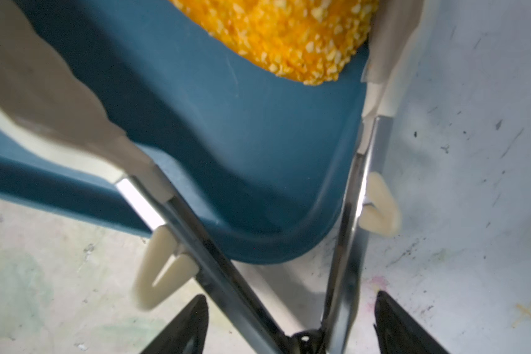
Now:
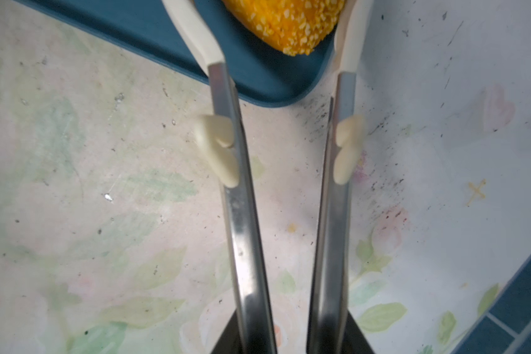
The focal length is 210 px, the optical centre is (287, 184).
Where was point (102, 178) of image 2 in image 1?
[75, 329]
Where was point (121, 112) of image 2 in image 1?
[92, 263]
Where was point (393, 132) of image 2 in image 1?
[423, 258]
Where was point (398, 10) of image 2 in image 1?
[436, 124]
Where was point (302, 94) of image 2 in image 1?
[307, 246]
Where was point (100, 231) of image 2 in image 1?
out of view
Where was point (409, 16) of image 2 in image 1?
[451, 129]
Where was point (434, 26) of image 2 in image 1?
[484, 138]
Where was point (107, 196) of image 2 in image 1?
[81, 346]
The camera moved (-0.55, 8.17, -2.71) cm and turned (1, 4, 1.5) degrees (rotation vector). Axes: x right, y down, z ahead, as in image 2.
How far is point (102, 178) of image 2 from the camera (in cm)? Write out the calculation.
Match in image 1: (75, 329)
Lens distortion: small, but non-square pixels can throw off triangulation
Depth by eye ≈ 13.1 cm
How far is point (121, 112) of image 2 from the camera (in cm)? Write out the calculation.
Match in image 1: (92, 263)
Lens distortion: small, but non-square pixels can throw off triangulation
Depth by eye ≈ 12.5 cm
